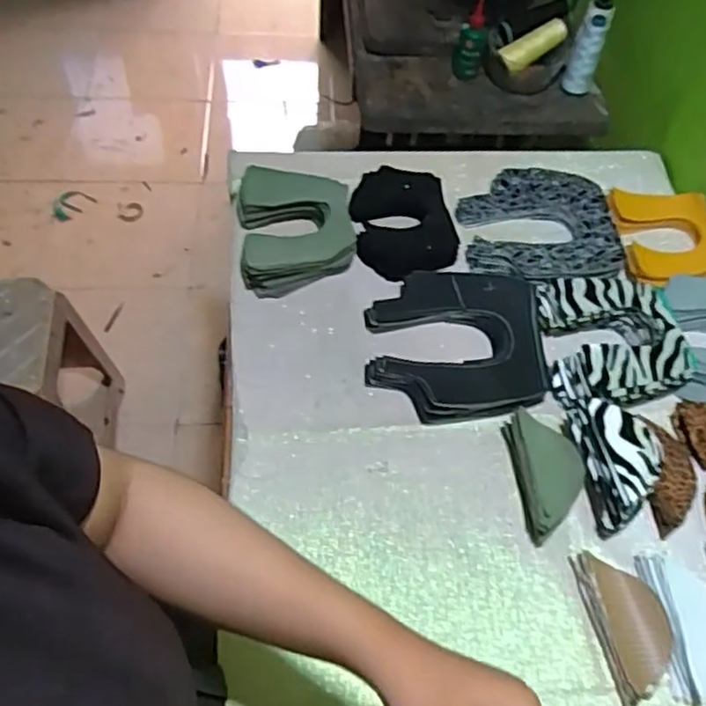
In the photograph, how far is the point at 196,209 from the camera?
1.864m

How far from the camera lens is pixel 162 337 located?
161.2 cm

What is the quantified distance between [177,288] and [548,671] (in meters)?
1.351

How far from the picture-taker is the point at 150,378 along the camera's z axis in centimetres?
156.0

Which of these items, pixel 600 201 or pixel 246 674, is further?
pixel 600 201

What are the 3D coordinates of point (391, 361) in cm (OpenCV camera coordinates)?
(4.1, 0.9, 70.2)

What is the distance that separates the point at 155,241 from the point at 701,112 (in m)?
1.335

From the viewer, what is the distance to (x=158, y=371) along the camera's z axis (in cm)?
157.0

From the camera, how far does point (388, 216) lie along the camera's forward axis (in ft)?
2.702

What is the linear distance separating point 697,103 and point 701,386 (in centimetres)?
42.1

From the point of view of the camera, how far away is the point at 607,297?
0.732 meters

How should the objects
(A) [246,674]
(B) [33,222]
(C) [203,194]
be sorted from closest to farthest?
(A) [246,674]
(B) [33,222]
(C) [203,194]

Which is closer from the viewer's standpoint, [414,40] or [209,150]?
[414,40]

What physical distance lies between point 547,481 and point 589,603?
110 mm

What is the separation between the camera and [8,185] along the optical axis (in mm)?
1784

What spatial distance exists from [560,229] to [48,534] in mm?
736

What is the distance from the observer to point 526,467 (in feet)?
2.027

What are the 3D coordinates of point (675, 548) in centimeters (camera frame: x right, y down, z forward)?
(30.2, 18.3, 61.5)

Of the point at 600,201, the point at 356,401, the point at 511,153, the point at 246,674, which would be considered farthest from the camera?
the point at 511,153

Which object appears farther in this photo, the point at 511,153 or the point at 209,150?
the point at 209,150

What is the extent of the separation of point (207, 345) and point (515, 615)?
45.57 inches

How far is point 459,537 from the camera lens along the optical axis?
0.613m

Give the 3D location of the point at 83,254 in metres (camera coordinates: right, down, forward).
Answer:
(-0.690, -0.251, 1.682)
